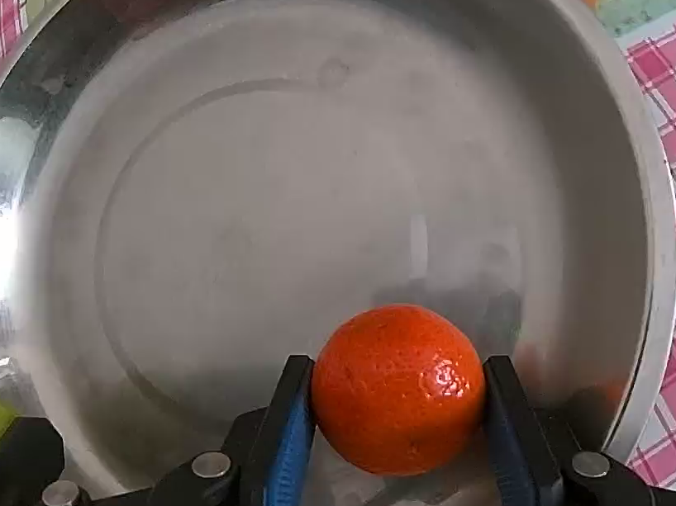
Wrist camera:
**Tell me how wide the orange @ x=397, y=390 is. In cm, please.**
around 3.9 cm

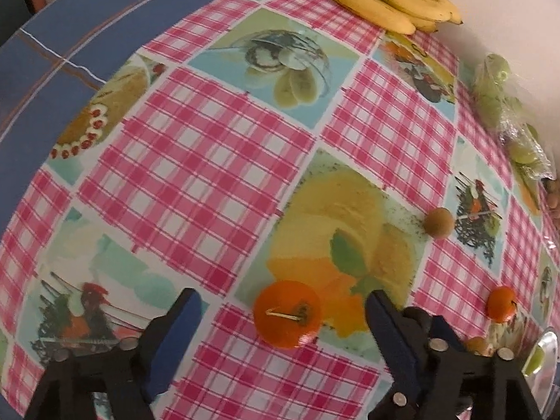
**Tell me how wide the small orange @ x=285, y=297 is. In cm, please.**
around 3.6 cm

